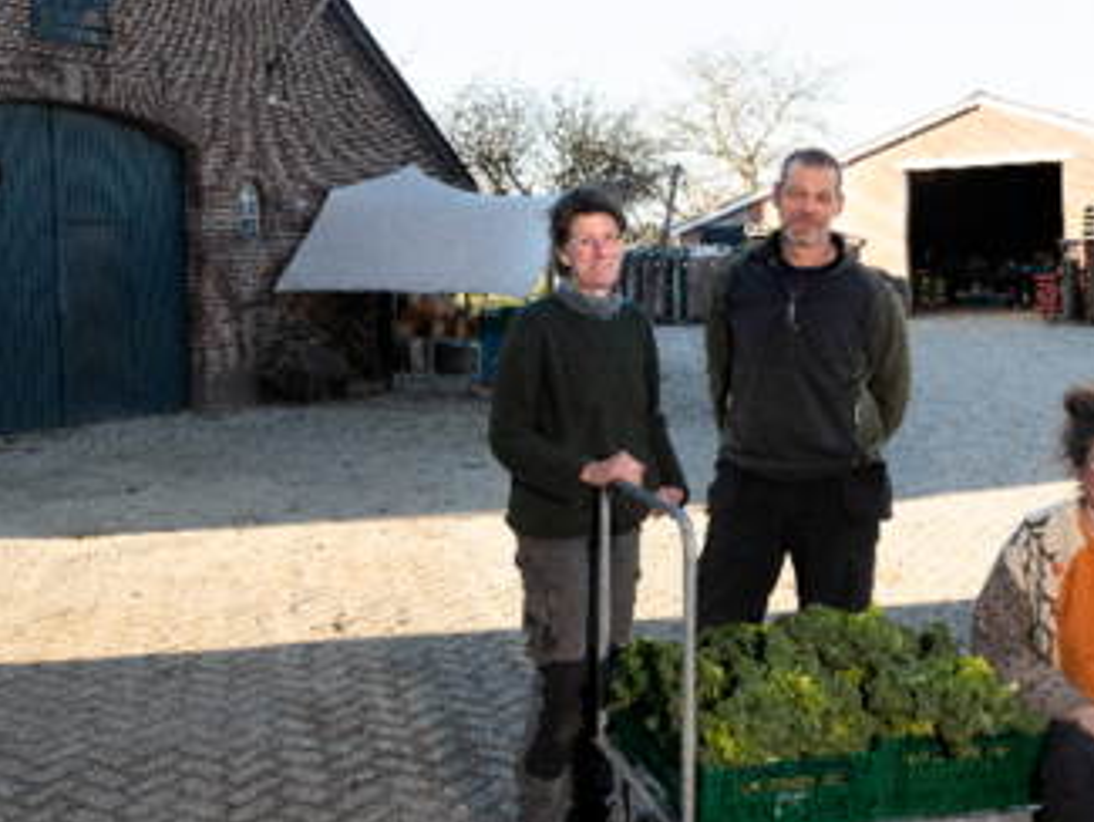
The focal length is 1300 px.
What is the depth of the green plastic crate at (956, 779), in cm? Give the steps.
Opposite edges: (875, 750), (1040, 740)
Physical size ~ 34.9 cm
Size in the image = sqrt((1040 - 875)**2 + (750 - 740)**2) = 165 px
Distance = focal length * physical size / size in the image = 1300 * 34.9 / 165 = 275.0 cm
